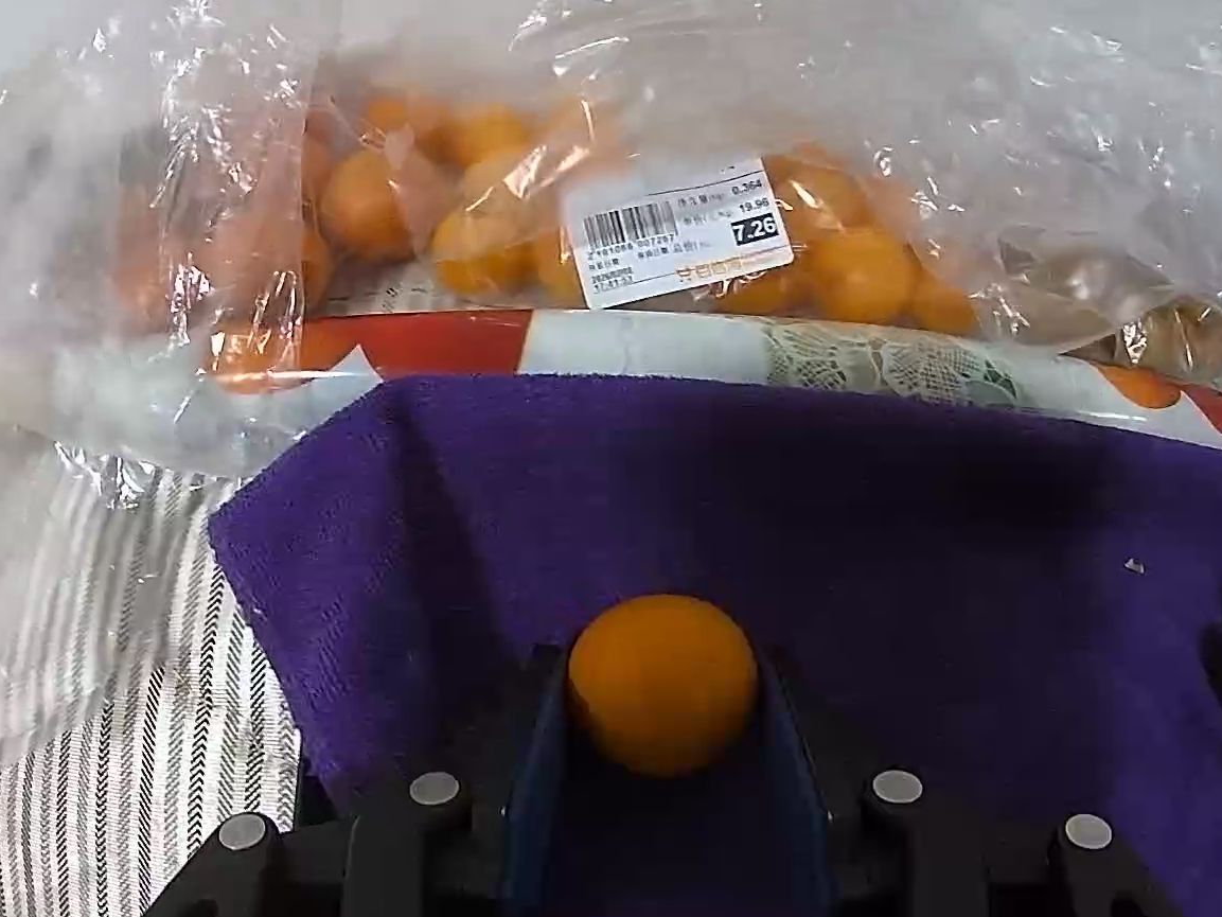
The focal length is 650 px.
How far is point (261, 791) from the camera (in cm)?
11.3
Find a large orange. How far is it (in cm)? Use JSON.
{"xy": [659, 673], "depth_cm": 10.2}
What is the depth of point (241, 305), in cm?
12.3
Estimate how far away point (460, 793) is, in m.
0.07
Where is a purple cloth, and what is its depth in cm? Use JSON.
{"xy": [1001, 593], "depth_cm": 14.5}
